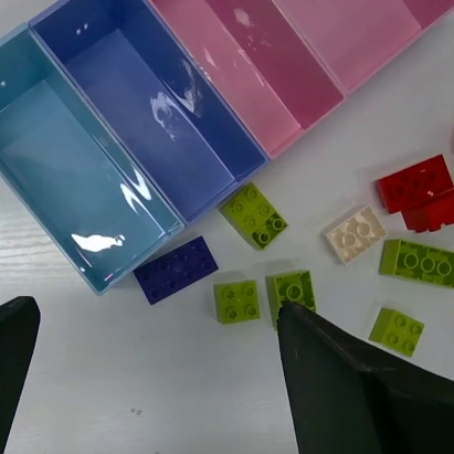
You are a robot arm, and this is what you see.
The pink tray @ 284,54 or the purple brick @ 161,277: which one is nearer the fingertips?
purple brick
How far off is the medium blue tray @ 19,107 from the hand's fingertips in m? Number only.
0.261
